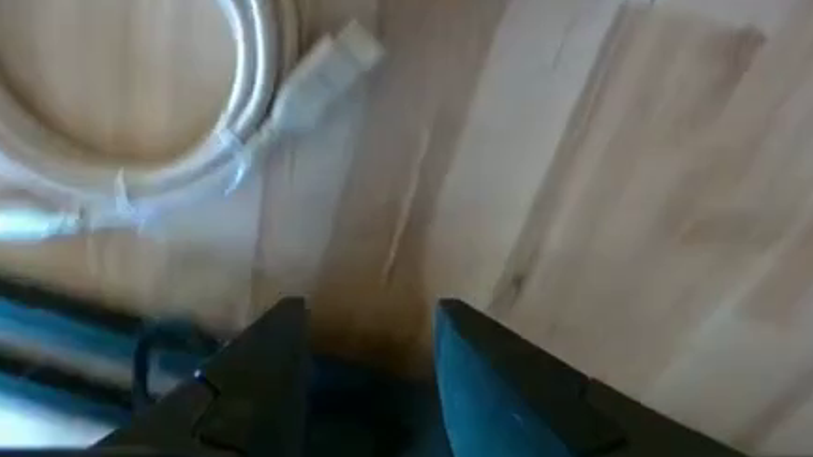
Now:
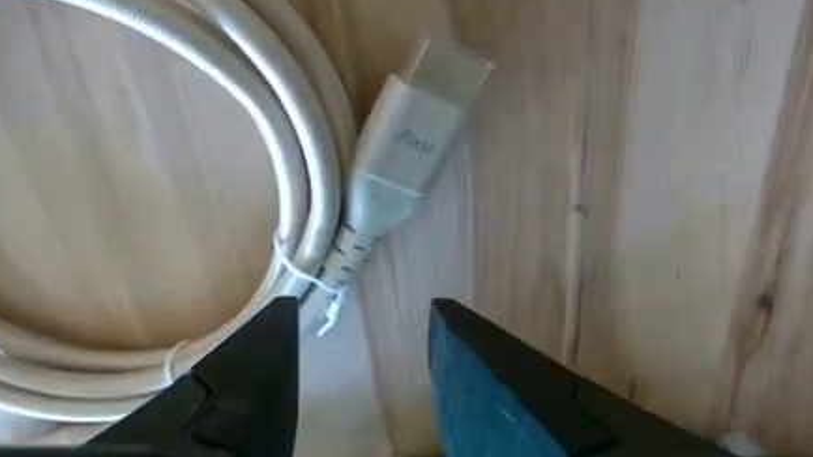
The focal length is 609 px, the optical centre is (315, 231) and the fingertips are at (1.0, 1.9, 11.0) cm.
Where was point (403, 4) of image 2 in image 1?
out of view
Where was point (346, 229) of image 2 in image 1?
[268, 119]
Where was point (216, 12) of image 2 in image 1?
out of view
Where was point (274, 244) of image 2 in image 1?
[220, 114]
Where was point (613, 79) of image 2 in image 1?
[463, 90]
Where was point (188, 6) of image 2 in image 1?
out of view
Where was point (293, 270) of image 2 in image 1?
[226, 136]
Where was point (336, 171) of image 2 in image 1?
[273, 81]
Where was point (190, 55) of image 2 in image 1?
out of view
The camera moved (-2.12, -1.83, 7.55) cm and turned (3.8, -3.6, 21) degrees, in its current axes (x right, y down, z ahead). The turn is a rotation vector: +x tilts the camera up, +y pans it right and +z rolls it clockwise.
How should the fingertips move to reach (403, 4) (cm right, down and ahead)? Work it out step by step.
Match in image 1: out of view, so can't triangulate
Estimated depth ~ 13.0 cm
Right of the camera = (x - centre x) * depth / focal length = (403 - 315) * 13.0 / 609 = 1.9 cm
Down from the camera = (y - centre y) * depth / focal length = (4 - 231) * 13.0 / 609 = -4.8 cm
Offset = (right, down, depth) - fingertips = (1.9, -4.8, 13.0) - (1.0, 1.9, 11.0) = (0.9, -6.7, 2.0) cm
If I closed now, would that point be between the fingertips? no
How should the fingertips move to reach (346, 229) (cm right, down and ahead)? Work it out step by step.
Match in image 1: (268, 119)
Lens distortion: small
Corrected for the turn = (268, 119) rotated by (-3.8, 3.6, -21) degrees = (277, 177)
Disparity in x = 277 - 346 = -69 px
Pixels from centre = 277 - 315 = -38 px
Depth = (focal length * move right - pixels from centre * move ahead) / disparity = (609 * (-2.12) - (-38) * 7.55) / (-69) = (-1291.08 - (-286.9)) / (-69) = -1004.18 / (-69) = 14.6 cm
Right of the camera = (x - centre x) * depth / focal length = (346 - 315) * 14.6 / 609 = 0.7 cm
Down from the camera = (y - centre y) * depth / focal length = (229 - 231) * 14.6 / 609 = 0.0 cm
Offset = (right, down, depth) - fingertips = (0.7, 0.0, 14.6) - (1.0, 1.9, 11.0) = (-0.3, -1.9, 3.6) cm
If I closed now, would that point be between the fingertips? no
